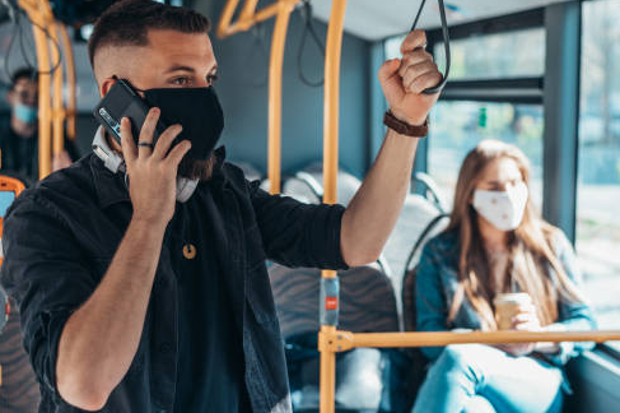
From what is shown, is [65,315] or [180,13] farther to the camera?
[180,13]

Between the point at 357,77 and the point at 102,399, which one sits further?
the point at 357,77

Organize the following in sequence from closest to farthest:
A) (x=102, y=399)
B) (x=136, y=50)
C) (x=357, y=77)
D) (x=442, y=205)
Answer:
(x=102, y=399), (x=136, y=50), (x=442, y=205), (x=357, y=77)

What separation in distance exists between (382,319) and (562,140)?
1.15 m

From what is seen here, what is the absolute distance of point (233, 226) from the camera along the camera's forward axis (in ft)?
4.93

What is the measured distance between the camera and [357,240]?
5.06ft

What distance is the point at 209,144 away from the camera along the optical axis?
147cm

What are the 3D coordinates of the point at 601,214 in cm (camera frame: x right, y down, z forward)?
(137, 4, 357)

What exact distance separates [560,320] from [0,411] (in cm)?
224

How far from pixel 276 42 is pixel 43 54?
1.23m

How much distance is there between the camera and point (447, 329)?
3039 mm

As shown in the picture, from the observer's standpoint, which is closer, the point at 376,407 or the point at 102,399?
the point at 102,399

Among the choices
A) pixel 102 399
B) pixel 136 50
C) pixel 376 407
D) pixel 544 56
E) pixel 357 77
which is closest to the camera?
pixel 102 399

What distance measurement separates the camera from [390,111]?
4.95ft

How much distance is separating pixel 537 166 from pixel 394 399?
1.52 meters

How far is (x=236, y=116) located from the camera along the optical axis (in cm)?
713

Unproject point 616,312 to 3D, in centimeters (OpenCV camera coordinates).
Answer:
(144, 50, 354)

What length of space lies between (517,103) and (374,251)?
264 centimetres

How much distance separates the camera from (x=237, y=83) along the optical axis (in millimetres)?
7137

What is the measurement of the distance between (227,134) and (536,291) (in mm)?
4489

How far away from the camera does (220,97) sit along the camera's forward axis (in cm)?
703

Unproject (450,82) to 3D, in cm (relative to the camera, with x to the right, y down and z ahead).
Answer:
(89, -79, 483)

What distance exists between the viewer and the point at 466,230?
10.3 ft
